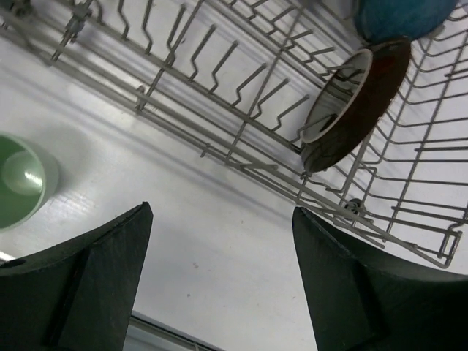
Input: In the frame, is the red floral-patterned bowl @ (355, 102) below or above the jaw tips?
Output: Above.
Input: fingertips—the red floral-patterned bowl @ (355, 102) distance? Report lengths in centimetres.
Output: Approximately 17.4 centimetres.
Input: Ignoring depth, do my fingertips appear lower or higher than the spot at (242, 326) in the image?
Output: Higher.
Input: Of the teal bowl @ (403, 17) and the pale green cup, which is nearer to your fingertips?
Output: The pale green cup.
